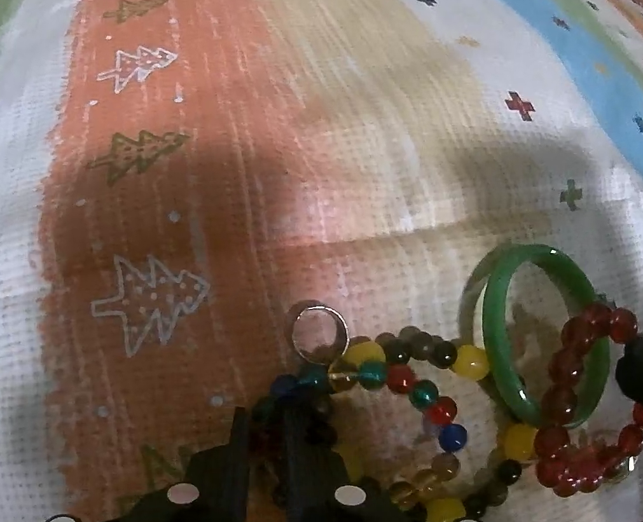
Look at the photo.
| 3D dist the spot at pixel [195, 174] to the spot at pixel [124, 475] (cm) | 11.0 |
| camera-to-spot at pixel [442, 159] distance (cm) | 15.9 |
| the spot at pixel [390, 234] z distance from camera (cm) | 14.3 |
